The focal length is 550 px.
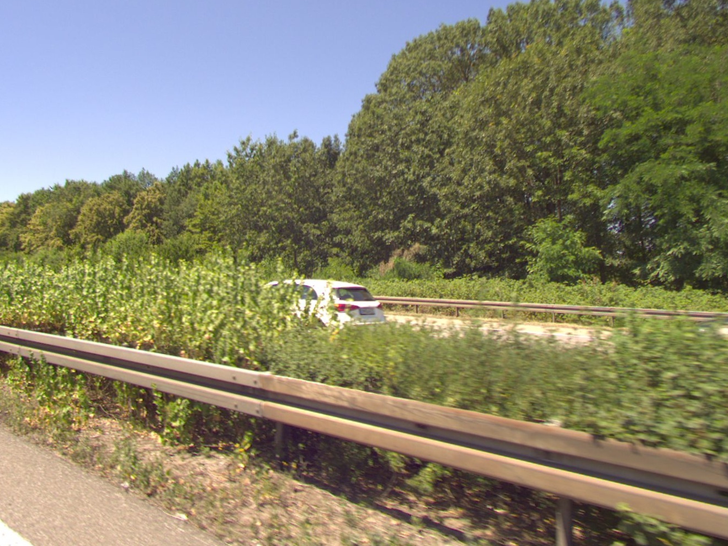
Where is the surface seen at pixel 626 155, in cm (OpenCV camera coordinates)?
(1198, -529, 2659)

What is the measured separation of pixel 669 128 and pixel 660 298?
8108 millimetres

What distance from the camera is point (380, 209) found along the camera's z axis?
1524 inches

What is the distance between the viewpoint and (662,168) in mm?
24114

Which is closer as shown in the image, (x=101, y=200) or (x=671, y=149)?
(x=671, y=149)

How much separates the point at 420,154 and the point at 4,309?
31.2 m

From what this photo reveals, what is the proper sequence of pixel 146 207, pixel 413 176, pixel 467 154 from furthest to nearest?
pixel 146 207
pixel 413 176
pixel 467 154

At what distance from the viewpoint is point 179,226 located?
62.5m

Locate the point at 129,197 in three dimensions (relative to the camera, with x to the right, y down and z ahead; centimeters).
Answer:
(-3255, -1013, 7351)

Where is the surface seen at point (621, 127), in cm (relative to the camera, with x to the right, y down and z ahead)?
(1352, -752, 3048)

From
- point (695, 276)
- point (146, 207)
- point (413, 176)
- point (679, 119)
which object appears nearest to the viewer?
point (695, 276)

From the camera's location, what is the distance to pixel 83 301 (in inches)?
221

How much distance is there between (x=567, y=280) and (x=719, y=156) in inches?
318

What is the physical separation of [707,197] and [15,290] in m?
24.7

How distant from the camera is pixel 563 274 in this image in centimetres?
2728

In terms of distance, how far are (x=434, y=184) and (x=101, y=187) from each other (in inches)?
2341

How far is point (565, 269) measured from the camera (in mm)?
27686

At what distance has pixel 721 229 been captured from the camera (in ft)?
73.9

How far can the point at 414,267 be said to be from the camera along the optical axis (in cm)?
3386

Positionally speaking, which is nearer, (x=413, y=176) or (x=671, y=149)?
(x=671, y=149)

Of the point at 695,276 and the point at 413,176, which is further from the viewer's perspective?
the point at 413,176

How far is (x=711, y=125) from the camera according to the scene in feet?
80.3

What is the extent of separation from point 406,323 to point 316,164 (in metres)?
40.9
